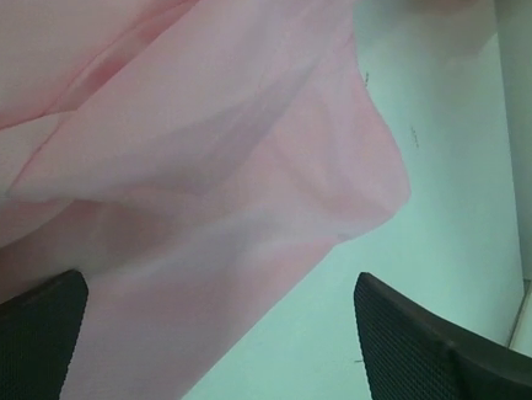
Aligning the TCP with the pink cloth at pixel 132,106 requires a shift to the left.
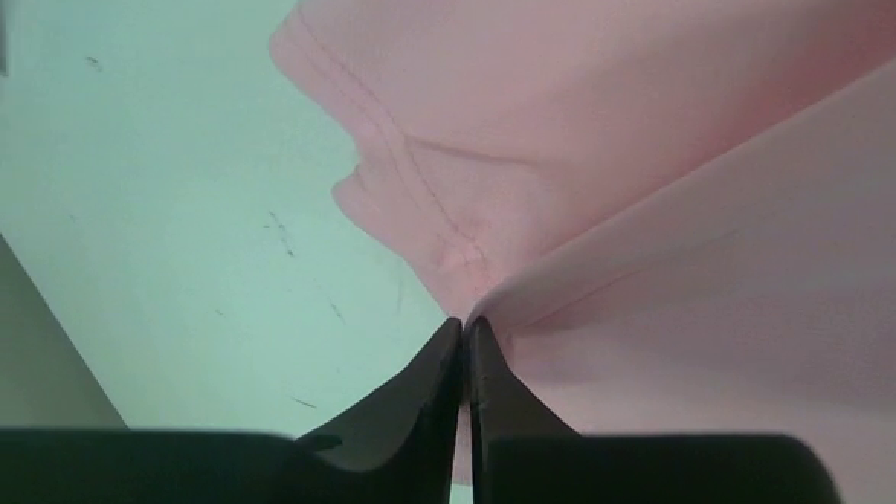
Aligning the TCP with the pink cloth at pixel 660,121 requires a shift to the right.
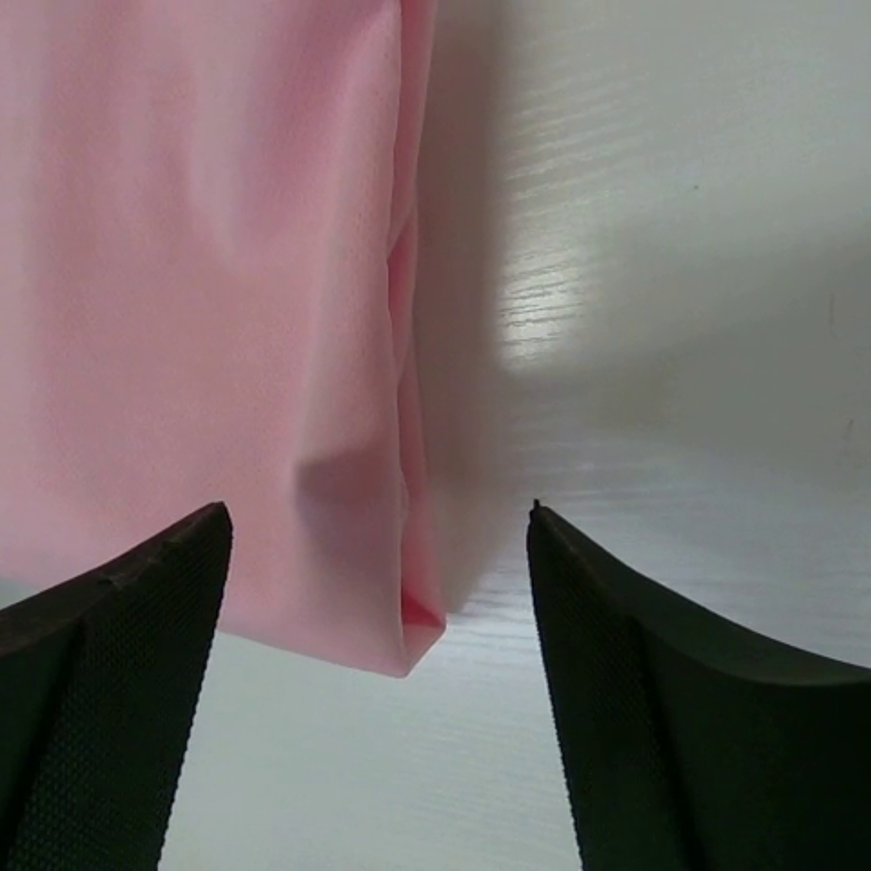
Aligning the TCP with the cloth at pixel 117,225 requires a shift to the left.
